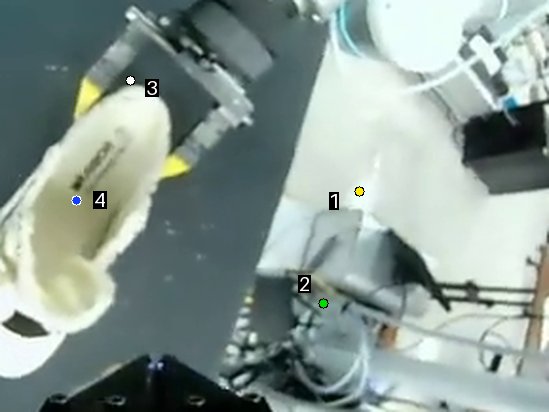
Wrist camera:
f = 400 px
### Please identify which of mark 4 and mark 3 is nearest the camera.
mark 4

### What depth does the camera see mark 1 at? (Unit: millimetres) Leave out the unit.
1686

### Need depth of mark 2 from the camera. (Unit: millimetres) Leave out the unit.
1105

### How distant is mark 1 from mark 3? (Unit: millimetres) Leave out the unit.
1420

